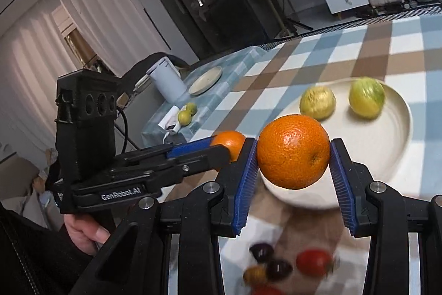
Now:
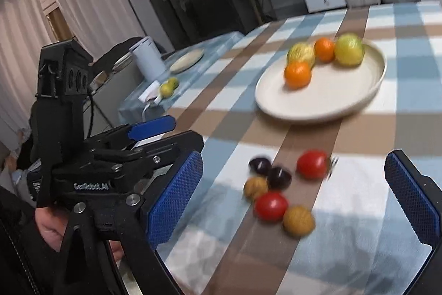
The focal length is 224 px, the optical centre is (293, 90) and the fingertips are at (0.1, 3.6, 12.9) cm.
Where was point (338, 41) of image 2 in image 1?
[353, 87]
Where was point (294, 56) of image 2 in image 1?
[306, 104]
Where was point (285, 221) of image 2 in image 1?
out of view
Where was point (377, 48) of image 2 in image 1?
[402, 96]
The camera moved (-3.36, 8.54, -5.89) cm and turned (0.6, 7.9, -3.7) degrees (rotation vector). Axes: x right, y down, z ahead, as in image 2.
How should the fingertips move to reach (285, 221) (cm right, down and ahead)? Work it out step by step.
Match in image 1: out of view, so can't triangulate
Depth ≈ 17.3 cm
Right of the camera ≈ -0.7 cm
Down from the camera ≈ 11.6 cm
From the fingertips = (right, down, depth) - fingertips = (-0.7, 11.6, 17.3) - (0.1, 3.6, 12.9) = (-0.8, 8.0, 4.4) cm
If I closed now, would that point be between the fingertips? no
